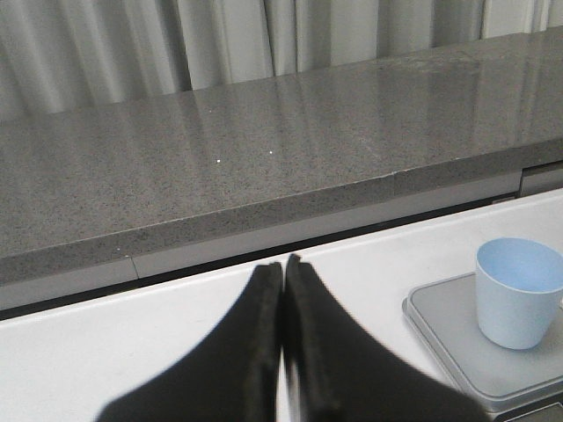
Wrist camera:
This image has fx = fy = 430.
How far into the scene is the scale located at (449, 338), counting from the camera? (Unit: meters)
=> approx. 0.423 m
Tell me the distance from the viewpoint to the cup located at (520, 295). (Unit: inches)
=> approx. 14.0 in
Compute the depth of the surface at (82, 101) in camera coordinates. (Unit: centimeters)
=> approx. 110.4 cm
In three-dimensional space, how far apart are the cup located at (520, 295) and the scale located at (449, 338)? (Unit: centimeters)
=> approx. 9.4 cm
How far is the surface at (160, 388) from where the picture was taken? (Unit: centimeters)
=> approx. 6.3 cm
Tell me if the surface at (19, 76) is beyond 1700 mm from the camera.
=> no
